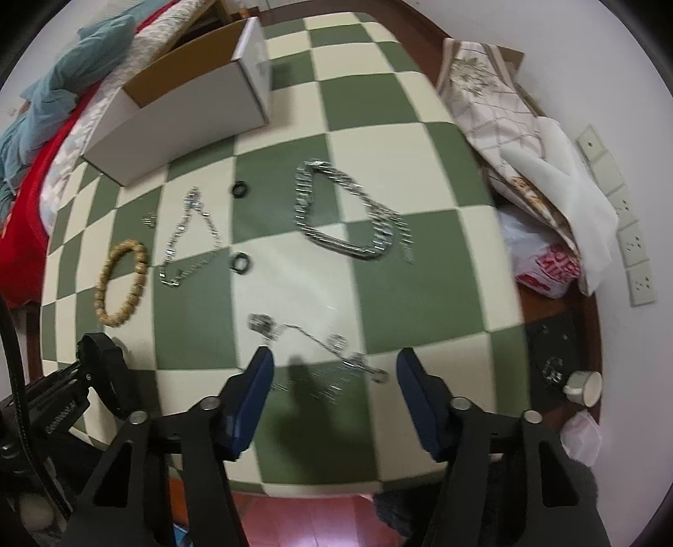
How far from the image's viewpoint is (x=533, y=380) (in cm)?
47.8

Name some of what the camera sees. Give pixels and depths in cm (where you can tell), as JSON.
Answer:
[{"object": "thin silver bracelet", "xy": [189, 240]}, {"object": "open white cardboard box", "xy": [181, 110], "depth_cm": 14.5}, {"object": "thick silver chain", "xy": [345, 219]}, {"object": "thin silver chain", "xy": [320, 345]}, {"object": "white cup", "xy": [585, 387]}]

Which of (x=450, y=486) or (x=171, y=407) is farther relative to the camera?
(x=171, y=407)

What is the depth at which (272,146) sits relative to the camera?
0.177 m

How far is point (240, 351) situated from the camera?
0.490 ft

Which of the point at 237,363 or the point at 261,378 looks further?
the point at 237,363

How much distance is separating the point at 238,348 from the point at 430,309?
11.8 centimetres

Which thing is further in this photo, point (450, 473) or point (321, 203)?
point (321, 203)

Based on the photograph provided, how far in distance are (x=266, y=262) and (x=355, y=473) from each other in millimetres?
144

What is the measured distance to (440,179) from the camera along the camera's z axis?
0.514 ft

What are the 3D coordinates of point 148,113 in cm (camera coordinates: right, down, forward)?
(-15.6, -14.3, 13.7)

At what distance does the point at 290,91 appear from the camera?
0.625 ft

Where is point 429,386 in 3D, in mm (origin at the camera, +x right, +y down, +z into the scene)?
(34, 36, 85)

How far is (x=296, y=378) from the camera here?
143 mm

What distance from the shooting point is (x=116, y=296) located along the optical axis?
0.170 metres

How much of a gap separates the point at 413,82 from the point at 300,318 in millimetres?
231

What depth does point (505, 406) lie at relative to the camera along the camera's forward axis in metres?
0.124

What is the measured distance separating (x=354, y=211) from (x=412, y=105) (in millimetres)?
118
